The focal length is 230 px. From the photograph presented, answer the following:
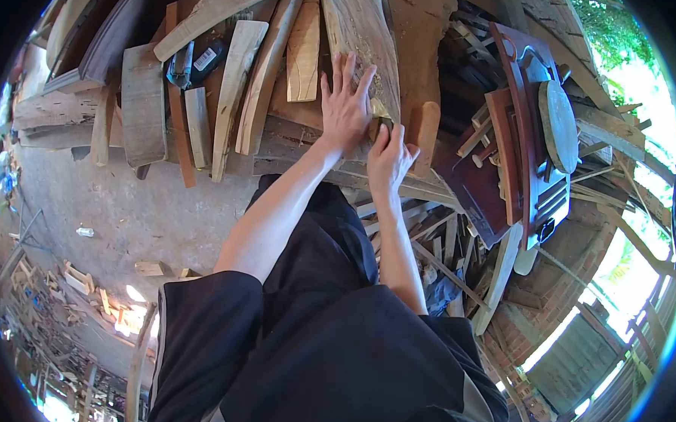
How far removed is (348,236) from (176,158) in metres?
0.457

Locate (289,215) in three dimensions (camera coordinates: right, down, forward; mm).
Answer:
(-74, 7, 347)

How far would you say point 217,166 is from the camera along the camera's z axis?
1.523 ft

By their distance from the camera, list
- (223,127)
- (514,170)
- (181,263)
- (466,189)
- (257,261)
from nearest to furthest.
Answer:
(257,261)
(223,127)
(514,170)
(466,189)
(181,263)

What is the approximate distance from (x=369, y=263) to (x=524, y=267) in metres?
2.228

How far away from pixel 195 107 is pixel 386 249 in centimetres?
48.8

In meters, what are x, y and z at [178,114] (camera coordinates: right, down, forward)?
(-0.338, -0.208, 0.376)

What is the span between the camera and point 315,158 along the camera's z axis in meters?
0.383

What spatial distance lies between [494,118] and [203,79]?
2.253 ft

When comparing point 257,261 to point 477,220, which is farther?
point 477,220

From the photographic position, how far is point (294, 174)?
366mm

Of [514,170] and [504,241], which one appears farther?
[504,241]

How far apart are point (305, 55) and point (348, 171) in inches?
15.52

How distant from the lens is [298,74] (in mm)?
404

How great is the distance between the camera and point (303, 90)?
415mm

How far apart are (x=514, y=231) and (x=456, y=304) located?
95.3cm

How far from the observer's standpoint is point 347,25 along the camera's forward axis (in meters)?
0.352

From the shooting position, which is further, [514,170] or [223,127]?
[514,170]

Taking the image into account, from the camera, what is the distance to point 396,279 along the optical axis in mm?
427

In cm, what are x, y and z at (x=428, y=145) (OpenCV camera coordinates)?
(21.2, -15.4, 50.0)

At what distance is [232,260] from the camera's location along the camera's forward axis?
282 mm

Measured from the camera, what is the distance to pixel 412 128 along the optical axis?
0.525m

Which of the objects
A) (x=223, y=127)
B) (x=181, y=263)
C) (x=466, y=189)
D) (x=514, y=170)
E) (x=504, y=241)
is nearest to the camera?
(x=223, y=127)
